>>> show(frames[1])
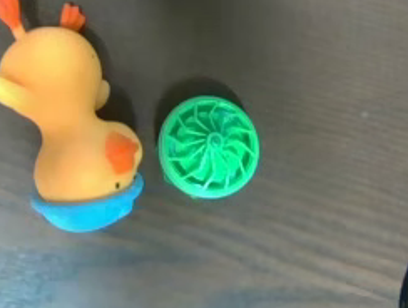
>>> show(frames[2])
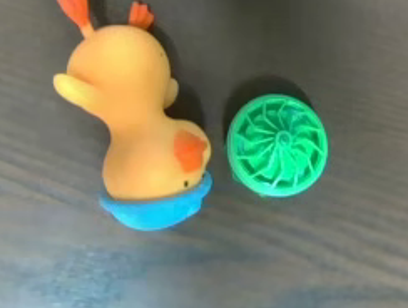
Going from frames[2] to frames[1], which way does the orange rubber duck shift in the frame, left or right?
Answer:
left
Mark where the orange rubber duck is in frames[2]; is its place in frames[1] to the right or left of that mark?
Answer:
left
